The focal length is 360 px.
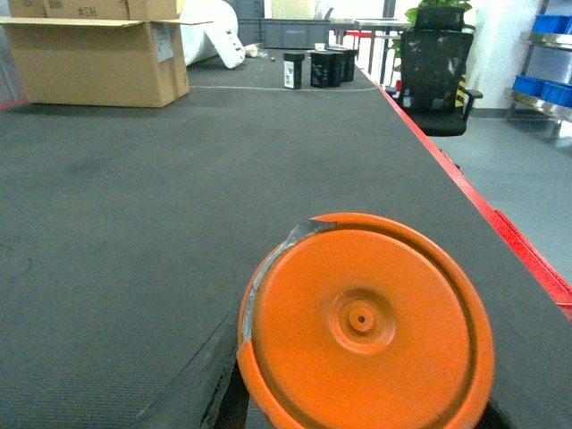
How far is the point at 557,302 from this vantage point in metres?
0.418

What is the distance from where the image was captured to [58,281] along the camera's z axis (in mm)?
430

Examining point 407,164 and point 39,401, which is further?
point 407,164

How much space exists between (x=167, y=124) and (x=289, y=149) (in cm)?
38.5

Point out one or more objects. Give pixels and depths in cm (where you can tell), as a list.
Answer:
- steel shelf (536, 104)
- black office chair (439, 80)
- round orange cap (365, 321): 6.6 cm

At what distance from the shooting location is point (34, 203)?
59.8 centimetres

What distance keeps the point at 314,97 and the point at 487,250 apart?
0.979 m

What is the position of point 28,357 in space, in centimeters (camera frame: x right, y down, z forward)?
(-24.8, 12.7, 33.7)

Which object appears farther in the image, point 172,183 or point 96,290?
point 172,183

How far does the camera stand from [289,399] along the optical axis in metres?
0.063

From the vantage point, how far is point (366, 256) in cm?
6.7

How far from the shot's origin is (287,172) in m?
0.729

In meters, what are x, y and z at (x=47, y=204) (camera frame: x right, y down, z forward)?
(-0.407, -0.031, 0.595)

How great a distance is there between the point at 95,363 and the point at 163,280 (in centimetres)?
12.2

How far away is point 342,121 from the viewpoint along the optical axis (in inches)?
41.50

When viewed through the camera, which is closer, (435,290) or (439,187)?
(435,290)

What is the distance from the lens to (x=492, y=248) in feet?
1.666

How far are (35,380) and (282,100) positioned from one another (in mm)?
1131
